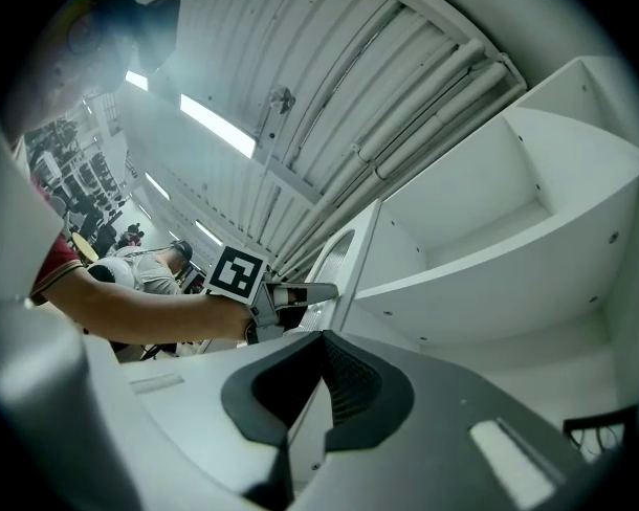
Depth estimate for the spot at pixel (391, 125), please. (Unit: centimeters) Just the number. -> 66.3
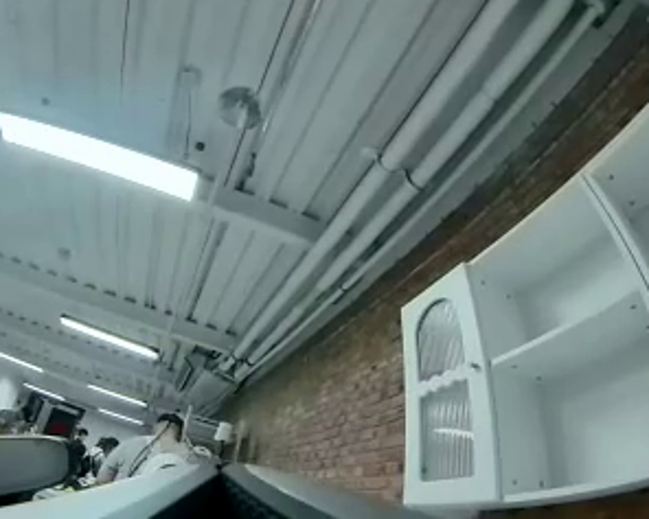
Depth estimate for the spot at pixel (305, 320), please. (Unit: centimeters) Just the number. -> 240.8
